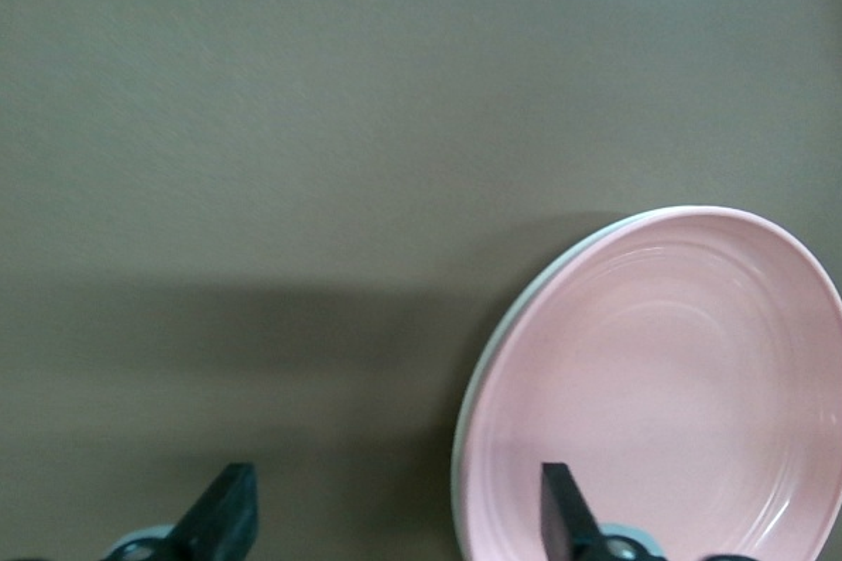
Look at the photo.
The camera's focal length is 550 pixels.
Give the end-effector-frame move to the pink plate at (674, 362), all three parts. Reply in plain English.
116 mm to the right, 17 mm up and 75 mm forward from the fingertips.
